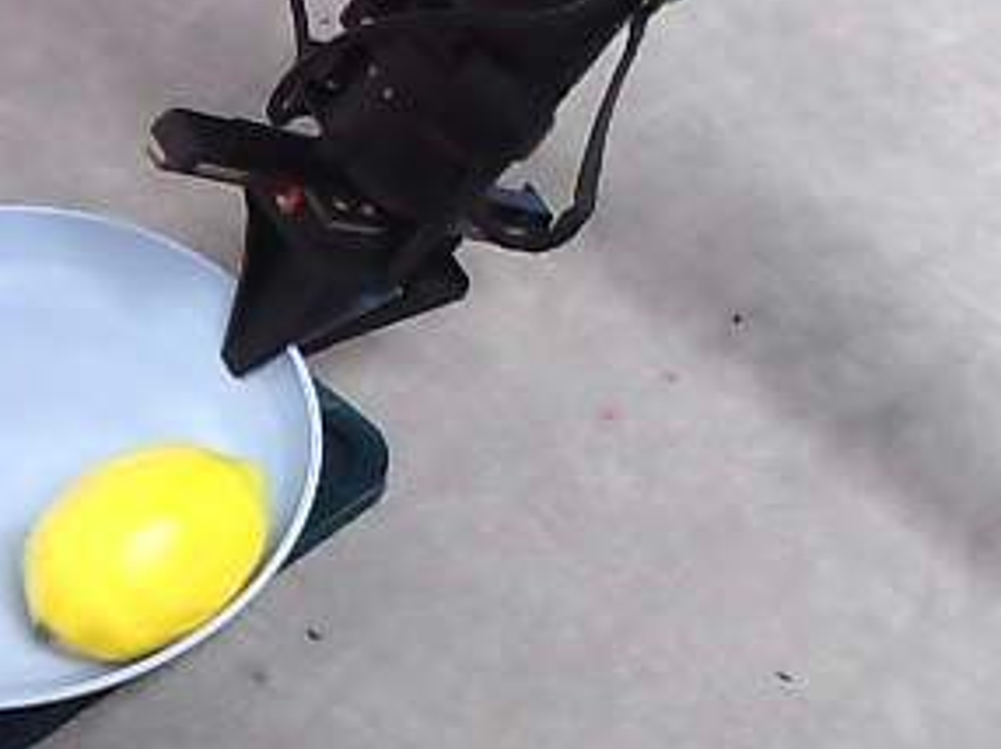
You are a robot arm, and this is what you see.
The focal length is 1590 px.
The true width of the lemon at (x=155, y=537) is 77 millimeters.
